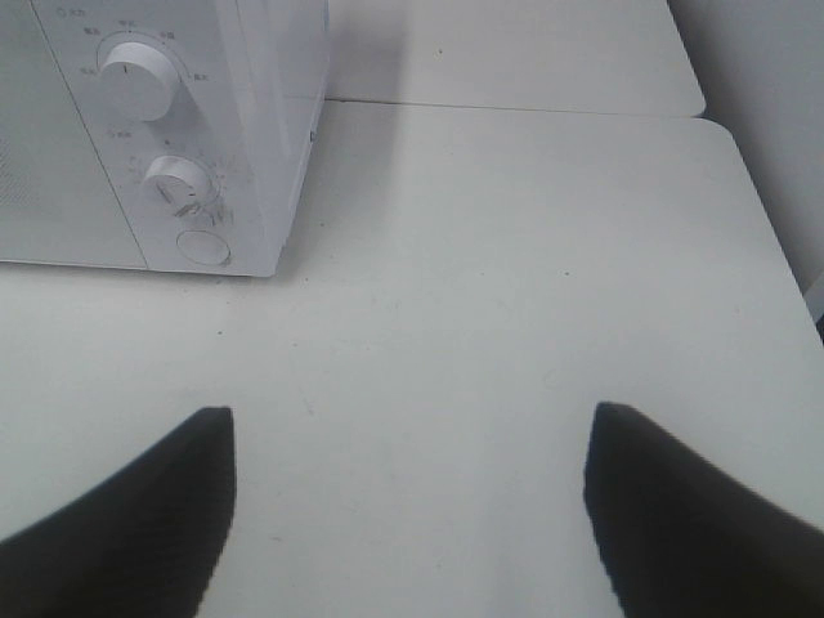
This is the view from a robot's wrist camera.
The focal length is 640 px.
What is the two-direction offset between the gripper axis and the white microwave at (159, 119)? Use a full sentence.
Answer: You point straight at the white microwave after moving 13.8 centimetres to the left and 2.8 centimetres up.
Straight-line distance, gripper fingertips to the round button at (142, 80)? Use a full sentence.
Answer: The Euclidean distance from the gripper fingertips to the round button at (142, 80) is 28.6 centimetres.
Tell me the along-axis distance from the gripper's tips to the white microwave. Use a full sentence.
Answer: Only counting the approach direction, the white microwave is forward of the fingertip plane by 27.9 centimetres.
